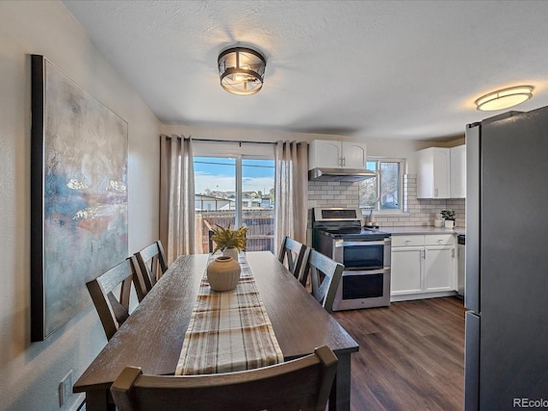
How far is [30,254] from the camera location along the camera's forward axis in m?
1.04

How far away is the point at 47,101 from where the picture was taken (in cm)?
108

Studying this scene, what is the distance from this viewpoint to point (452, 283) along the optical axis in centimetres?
335

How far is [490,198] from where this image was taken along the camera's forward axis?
109 centimetres

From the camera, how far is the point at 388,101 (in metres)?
2.49

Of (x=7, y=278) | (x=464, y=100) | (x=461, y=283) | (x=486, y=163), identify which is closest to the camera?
(x=7, y=278)

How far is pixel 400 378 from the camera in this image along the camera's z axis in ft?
5.97

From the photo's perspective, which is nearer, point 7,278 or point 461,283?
point 7,278

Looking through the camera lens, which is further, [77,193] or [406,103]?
[406,103]

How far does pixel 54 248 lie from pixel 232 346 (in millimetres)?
969

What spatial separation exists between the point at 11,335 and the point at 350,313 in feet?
9.28

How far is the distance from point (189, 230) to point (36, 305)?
6.90 ft

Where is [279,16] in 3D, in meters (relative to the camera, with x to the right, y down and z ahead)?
(0.03, -1.01, 1.33)

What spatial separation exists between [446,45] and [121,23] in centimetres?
194

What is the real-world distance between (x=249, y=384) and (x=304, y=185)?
3.04m

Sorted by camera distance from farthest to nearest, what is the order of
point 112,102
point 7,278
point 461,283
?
point 461,283, point 112,102, point 7,278

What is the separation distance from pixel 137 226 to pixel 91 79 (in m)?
1.26

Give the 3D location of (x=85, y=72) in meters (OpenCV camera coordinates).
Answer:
(-1.12, -0.78, 1.44)

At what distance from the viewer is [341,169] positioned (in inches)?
129

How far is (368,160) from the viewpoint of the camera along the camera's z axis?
12.8 feet

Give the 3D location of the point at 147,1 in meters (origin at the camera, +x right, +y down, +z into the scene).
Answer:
(-0.63, -1.01, 1.22)

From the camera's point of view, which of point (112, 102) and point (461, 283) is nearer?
point (112, 102)

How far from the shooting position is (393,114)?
2835mm
